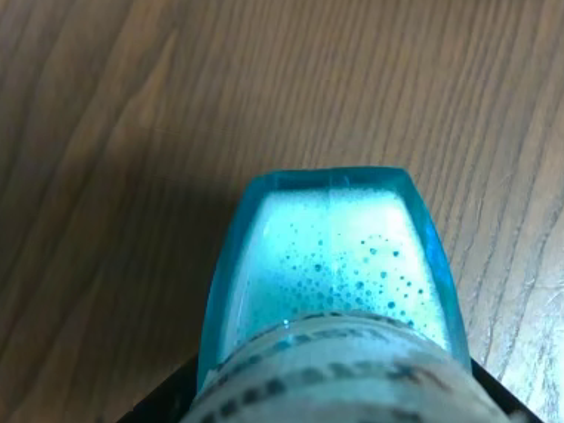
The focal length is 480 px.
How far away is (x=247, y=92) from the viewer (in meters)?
0.201

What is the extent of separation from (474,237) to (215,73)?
126 mm

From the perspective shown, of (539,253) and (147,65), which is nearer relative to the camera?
(539,253)

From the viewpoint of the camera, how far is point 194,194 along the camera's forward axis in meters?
0.200

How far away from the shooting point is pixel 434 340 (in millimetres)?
82

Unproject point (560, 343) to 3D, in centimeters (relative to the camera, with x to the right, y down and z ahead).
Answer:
(10.9, 5.2, 17.9)

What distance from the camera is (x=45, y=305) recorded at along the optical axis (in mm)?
203

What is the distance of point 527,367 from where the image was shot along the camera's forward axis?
0.590ft

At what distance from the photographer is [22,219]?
8.17 inches

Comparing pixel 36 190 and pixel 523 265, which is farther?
pixel 36 190

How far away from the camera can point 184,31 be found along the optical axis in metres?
0.206

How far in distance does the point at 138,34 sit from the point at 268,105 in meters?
0.064

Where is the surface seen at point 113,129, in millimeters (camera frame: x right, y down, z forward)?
(-70, -34, 206)

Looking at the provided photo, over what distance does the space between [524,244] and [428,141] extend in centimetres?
5.7

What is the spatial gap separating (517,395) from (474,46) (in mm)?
142

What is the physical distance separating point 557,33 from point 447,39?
1.81 inches

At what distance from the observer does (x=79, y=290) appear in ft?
0.663

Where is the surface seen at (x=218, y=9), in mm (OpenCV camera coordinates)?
(-26, -85, 205)

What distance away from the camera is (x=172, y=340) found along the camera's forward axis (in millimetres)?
197

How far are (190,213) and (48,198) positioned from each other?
0.060m

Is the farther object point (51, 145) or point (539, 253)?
point (51, 145)
